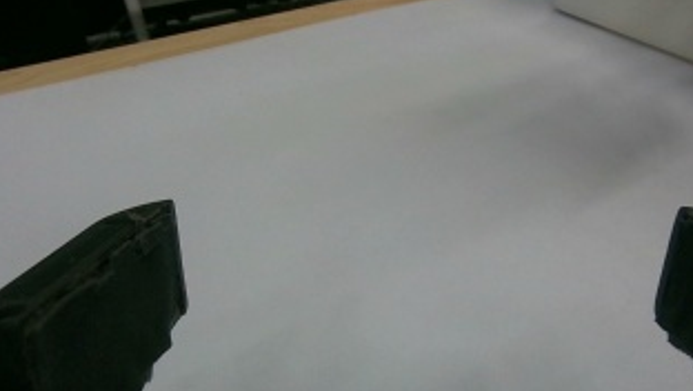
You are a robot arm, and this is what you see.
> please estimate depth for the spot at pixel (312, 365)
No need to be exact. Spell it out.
one hundred eighty-one millimetres
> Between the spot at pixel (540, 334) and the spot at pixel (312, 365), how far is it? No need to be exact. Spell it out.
ninety-one millimetres
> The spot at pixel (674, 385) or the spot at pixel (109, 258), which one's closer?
the spot at pixel (109, 258)
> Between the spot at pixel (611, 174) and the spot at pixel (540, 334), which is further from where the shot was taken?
the spot at pixel (611, 174)
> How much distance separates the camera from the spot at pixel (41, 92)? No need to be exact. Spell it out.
three hundred fifty-five millimetres
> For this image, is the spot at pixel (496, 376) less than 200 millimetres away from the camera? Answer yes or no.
yes
